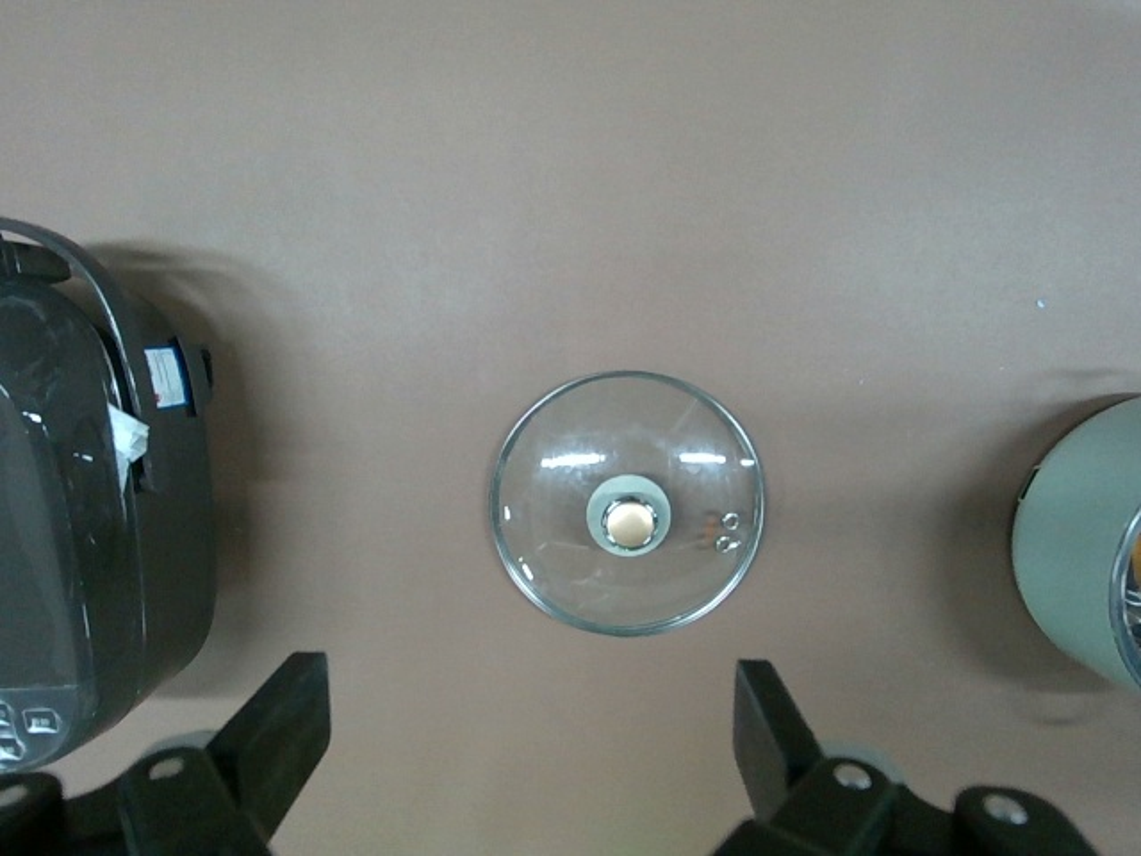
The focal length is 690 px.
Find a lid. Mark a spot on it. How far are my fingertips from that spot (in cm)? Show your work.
Where the fingertips would meet: at (532, 697), depth ~ 16.4 cm
Lid: at (630, 503), depth ~ 55.5 cm
Ahead = object depth - fingertip depth = 55.5 - 16.4 = 39.1 cm
Right of the fingertips ~ 5.4 cm
Down from the fingertips ~ -0.8 cm
Straight-line distance = sqrt(ahead**2 + right**2 + down**2) = sqrt(39.1**2 + 5.4**2 + (-0.8)**2) = 39.5 cm
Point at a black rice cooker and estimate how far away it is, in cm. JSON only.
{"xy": [79, 555], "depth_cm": 45.7}
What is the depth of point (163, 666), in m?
0.529
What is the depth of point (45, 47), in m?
0.576
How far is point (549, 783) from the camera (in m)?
0.655
